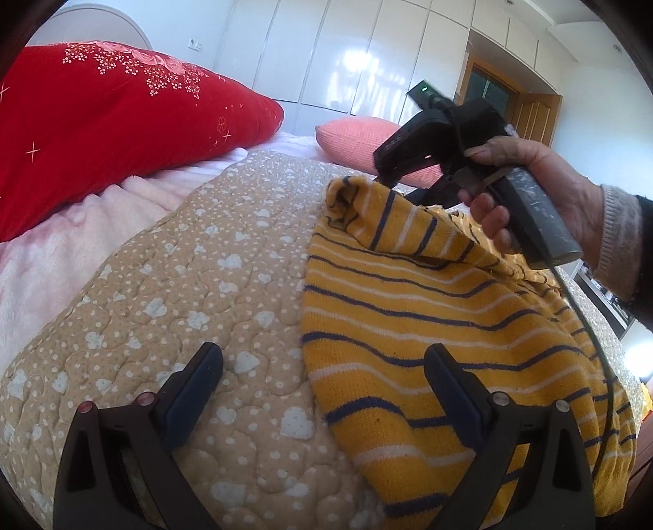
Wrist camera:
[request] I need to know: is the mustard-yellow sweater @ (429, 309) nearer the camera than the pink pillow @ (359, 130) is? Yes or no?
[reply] Yes
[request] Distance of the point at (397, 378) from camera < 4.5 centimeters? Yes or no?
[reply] No
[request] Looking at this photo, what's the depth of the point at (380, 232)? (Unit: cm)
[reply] Roughly 21.8 centimeters
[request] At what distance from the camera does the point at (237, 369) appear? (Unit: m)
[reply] Roughly 0.102 meters
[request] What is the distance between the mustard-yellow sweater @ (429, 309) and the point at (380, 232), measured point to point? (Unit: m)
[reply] Roughly 0.084 meters
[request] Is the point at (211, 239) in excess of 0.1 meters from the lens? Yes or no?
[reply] Yes
